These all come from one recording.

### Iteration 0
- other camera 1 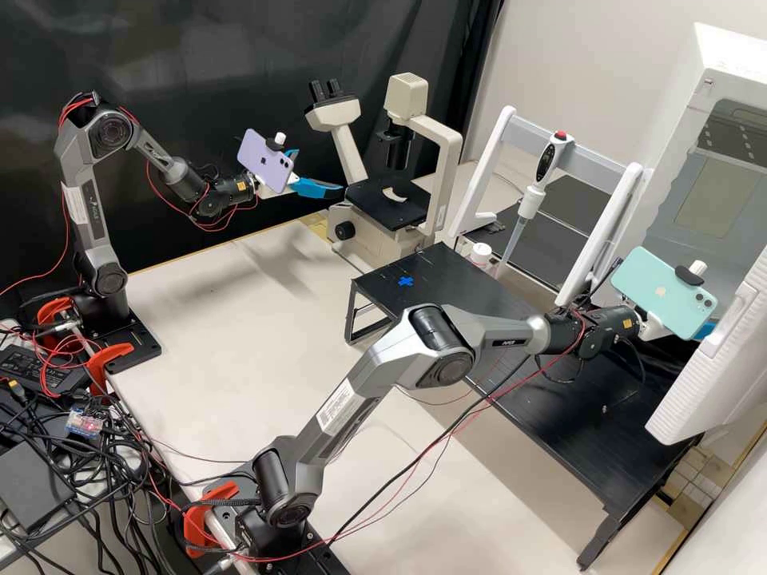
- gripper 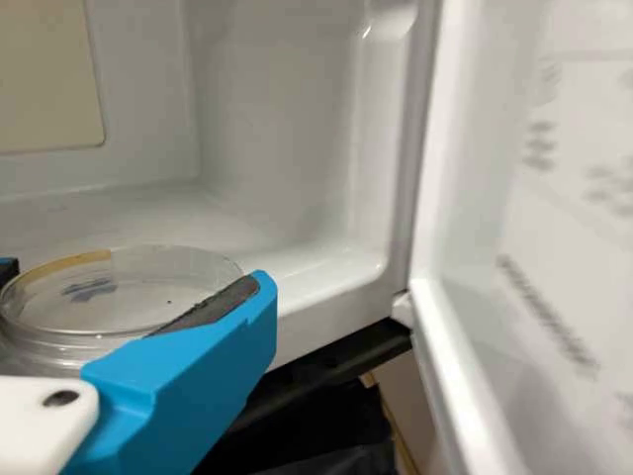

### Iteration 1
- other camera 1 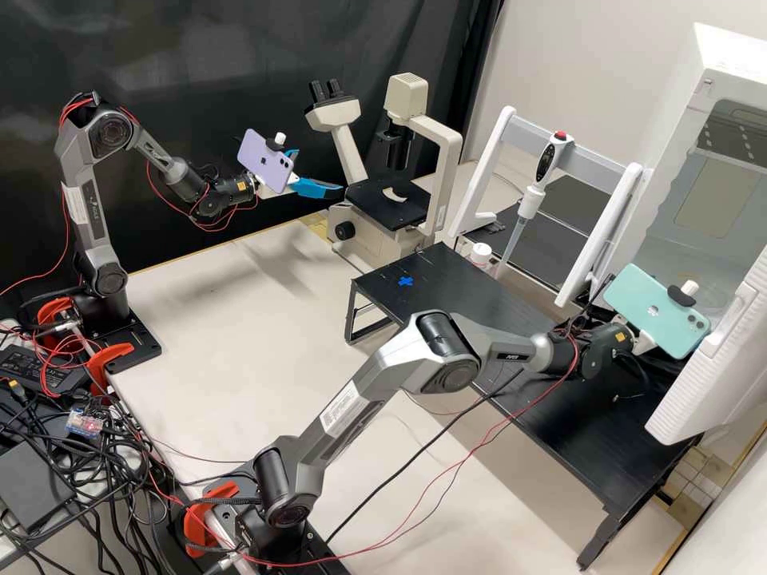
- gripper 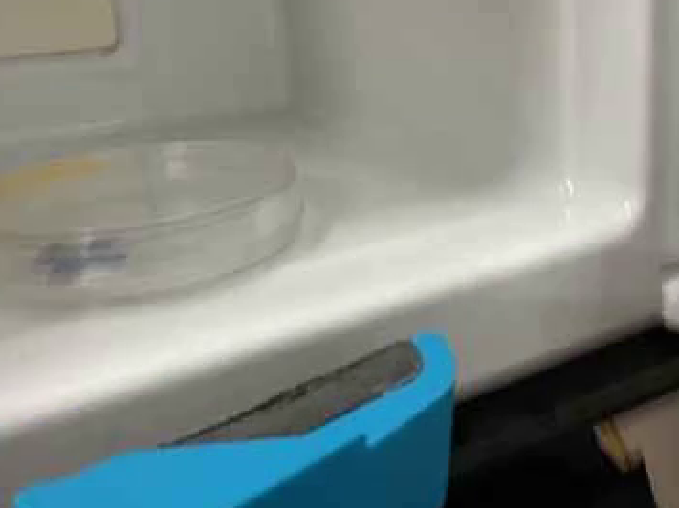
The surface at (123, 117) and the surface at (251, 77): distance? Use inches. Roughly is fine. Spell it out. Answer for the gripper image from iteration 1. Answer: three inches
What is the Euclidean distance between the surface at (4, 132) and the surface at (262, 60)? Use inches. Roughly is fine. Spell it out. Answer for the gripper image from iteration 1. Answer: five inches
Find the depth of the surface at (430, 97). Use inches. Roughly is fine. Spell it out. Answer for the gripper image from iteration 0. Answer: nine inches
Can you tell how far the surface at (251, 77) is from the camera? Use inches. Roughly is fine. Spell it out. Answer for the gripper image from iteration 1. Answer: nineteen inches
